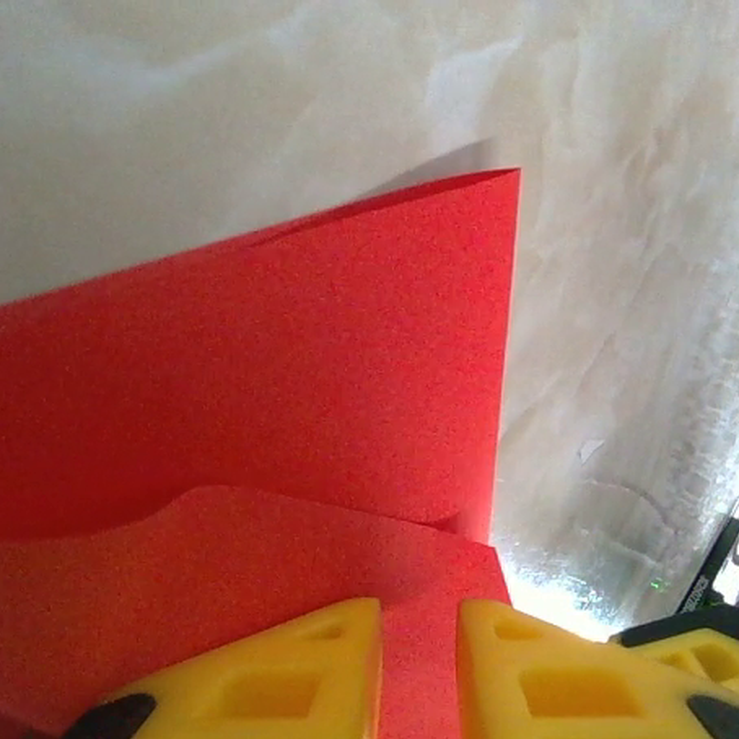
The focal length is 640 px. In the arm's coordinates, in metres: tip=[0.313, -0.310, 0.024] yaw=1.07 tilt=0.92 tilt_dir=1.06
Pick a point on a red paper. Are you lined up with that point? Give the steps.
Red paper: pixel (313, 358)
Going straight down, the gripper lands at: (400, 619)
Gap right in the picture ≈ -0.011 m
Gap up in the picture ≈ 0.044 m
Picture right, in the arm's axes = (cos(yaw), sin(yaw)) = (cos(1.07), sin(1.07)) = (0.480, 0.877)
Picture up, in the arm's axes = (-sin(yaw), cos(yaw)) = (-0.877, 0.480)
Move = gap right * picture right + gap up * picture up = -0.011 * (0.480, 0.877) + 0.044 * (-0.877, 0.480) = (-0.044, 0.011) m
Target = tip + move = (0.313, -0.310) + (-0.044, 0.011) = (0.269, -0.299) m
Length of the move = sqrt((-0.044)^2 + 0.011^2) = 0.045 m
Lined up (within 0.02 m)? 0.045 >= 0.02, so no
